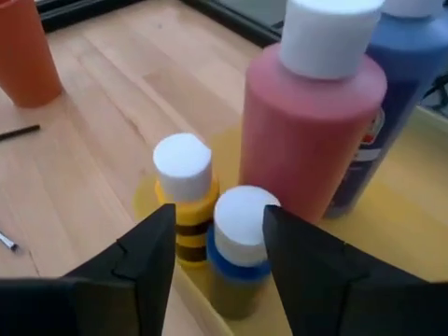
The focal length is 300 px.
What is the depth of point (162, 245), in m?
0.08
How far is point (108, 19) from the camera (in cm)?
45.6
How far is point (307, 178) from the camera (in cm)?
12.3
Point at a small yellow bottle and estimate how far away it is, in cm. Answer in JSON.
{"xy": [187, 186], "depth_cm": 13.4}
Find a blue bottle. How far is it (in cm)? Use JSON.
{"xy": [416, 35], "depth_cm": 11.8}
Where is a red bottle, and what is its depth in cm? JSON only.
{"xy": [315, 83], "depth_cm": 9.8}
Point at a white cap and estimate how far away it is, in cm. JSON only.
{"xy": [329, 26], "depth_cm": 8.6}
